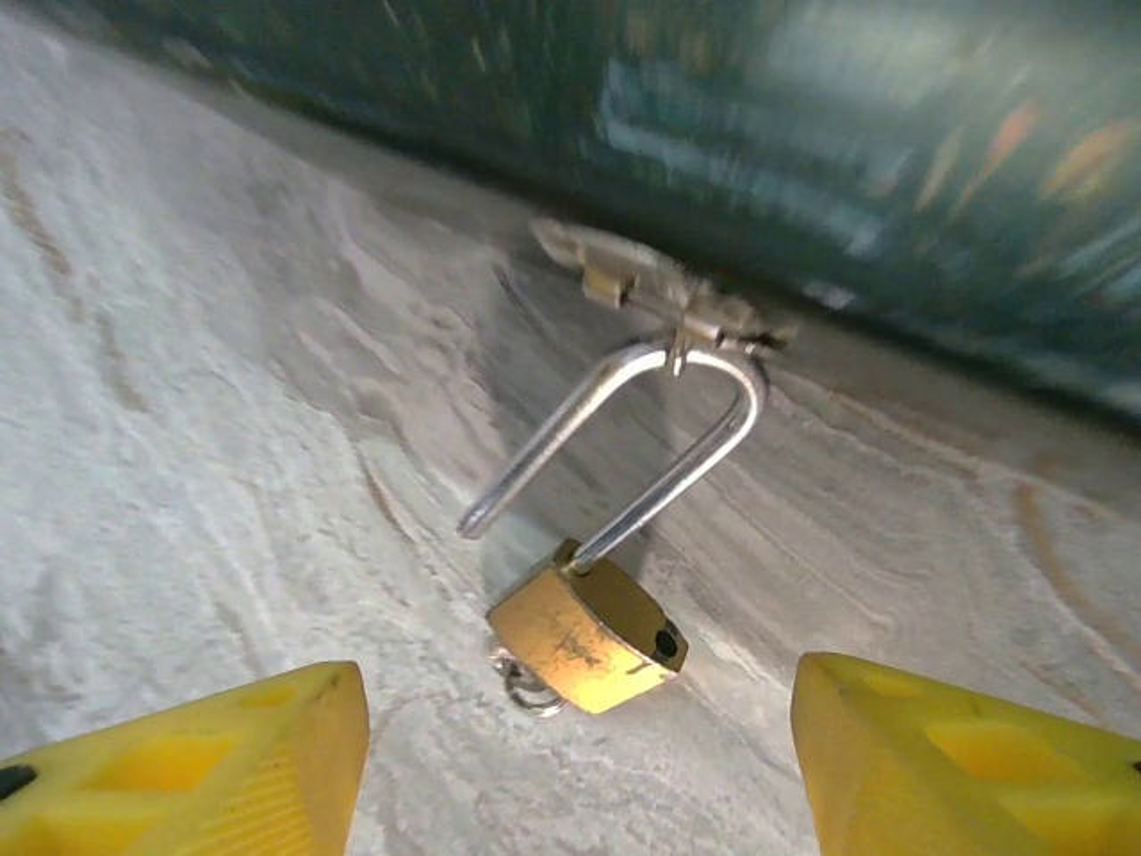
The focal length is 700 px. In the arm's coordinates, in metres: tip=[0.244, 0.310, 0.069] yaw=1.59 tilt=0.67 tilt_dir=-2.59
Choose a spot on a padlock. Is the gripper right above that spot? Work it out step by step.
Padlock: pixel (583, 633)
Spot straight below the gripper: (644, 649)
Gap right in the image ≈ -0.010 m
Gap up in the image ≈ 0.002 m
Image right, in the arm's axes = (cos(yaw), sin(yaw)) = (cos(1.59), sin(1.59)) = (-0.019, 1.000)
Image up, in the arm's axes = (-sin(yaw), cos(yaw)) = (-1.000, -0.019)
Move = gap right × image right + gap up × image up = -0.010 × (-0.019, 1.000) + 0.002 × (-1.000, -0.019) = (-0.002, -0.010) m
Target = tip + move = (0.244, 0.310) + (-0.002, -0.010) = (0.242, 0.300) m
Distance to move = √((-0.002)² + (-0.010)²) = 0.010 m
Lined up (within 0.02 m)? 0.010 < 0.02, so yes
